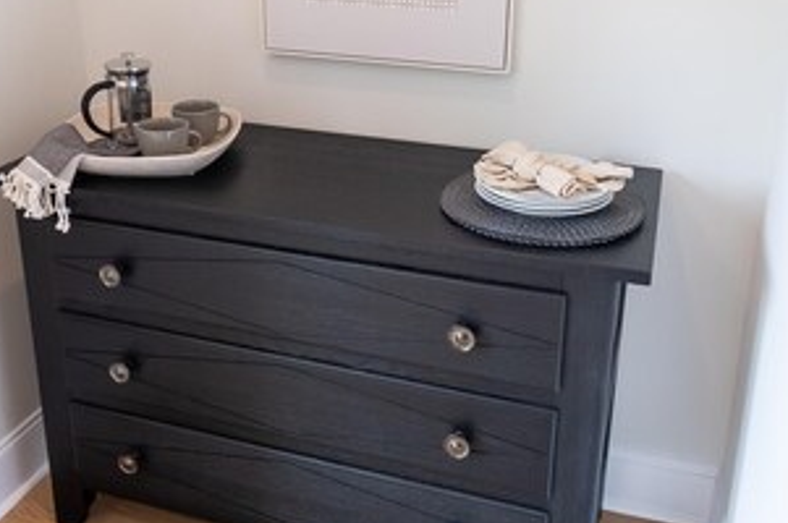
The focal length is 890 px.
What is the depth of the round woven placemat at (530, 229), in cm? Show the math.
Endpoints: (439, 202), (643, 224)
Real size ≈ 31.4 cm
Apparent size = √((643 − 439)² + (224 − 202)²) = 205 px
Depth = focal length × real size / apparent size = 890 × 31.4 / 205 = 136.3 cm
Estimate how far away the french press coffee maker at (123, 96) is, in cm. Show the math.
Endpoints: (127, 52), (126, 143)
Real size ≈ 16.5 cm
Apparent size = √((127 − 126)² + (143 − 52)²) = 91 px
Depth = focal length × real size / apparent size = 890 × 16.5 / 91 = 161.4 cm
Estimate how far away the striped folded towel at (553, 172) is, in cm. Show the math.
Endpoints: (480, 158), (629, 179)
Real size ≈ 24.5 cm
Apparent size = √((629 − 480)² + (179 − 158)²) = 150 px
Depth = focal length × real size / apparent size = 890 × 24.5 / 150 = 145.4 cm
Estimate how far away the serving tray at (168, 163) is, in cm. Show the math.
Endpoints: (78, 172), (242, 116)
Real size ≈ 30.1 cm
Apparent size = √((242 − 78)² + (172 − 116)²) = 173 px
Depth = focal length × real size / apparent size = 890 × 30.1 / 173 = 154.8 cm
